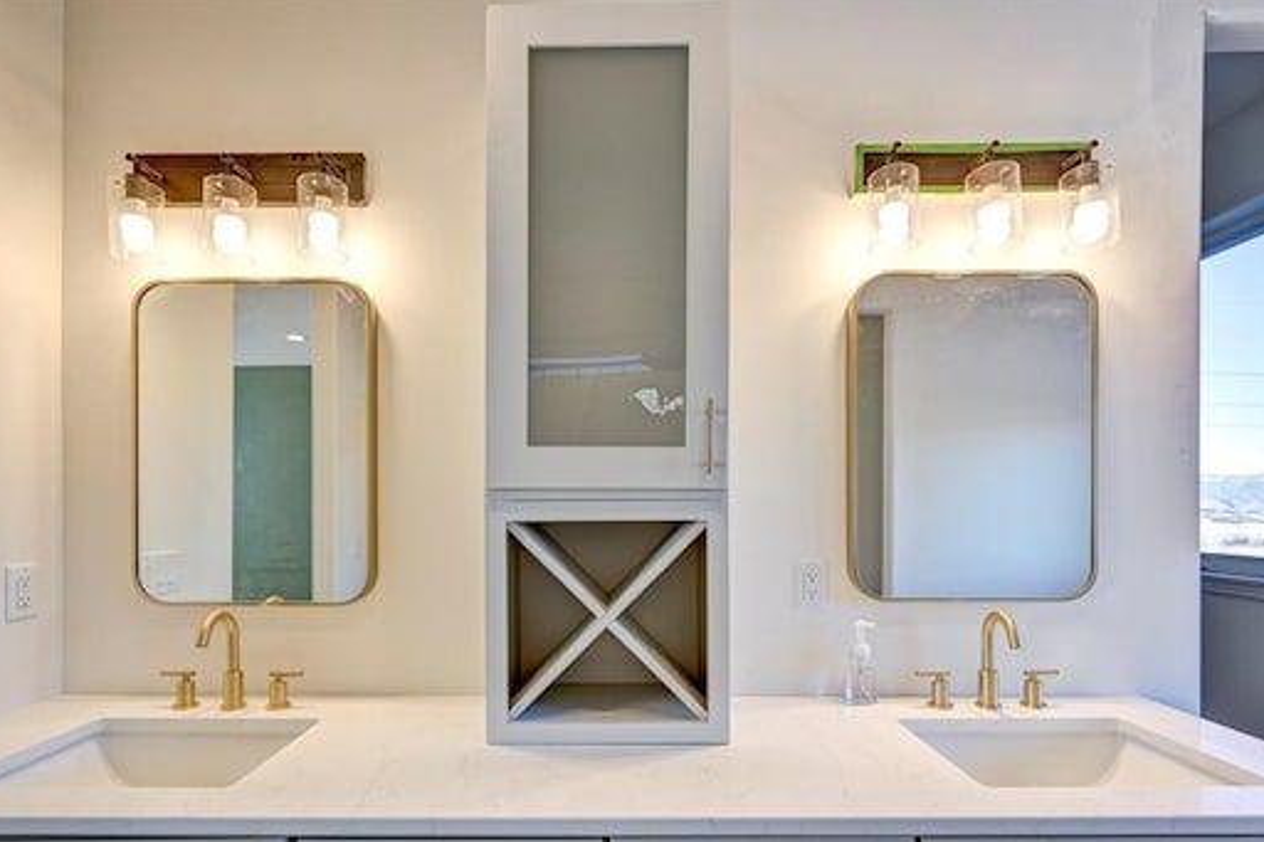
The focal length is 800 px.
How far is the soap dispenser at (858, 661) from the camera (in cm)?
171.0
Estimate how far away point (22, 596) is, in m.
1.654
